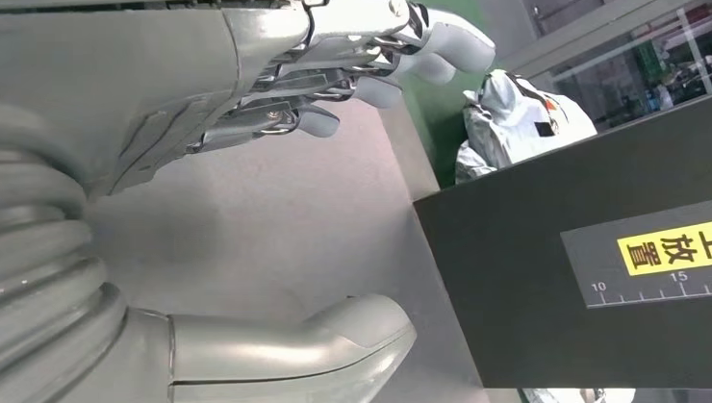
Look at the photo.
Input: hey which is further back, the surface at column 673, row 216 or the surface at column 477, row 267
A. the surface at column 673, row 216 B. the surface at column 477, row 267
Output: B.
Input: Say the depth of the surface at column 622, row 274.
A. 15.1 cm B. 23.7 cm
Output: B.
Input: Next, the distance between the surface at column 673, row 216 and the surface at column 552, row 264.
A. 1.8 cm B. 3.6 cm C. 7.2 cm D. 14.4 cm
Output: C.
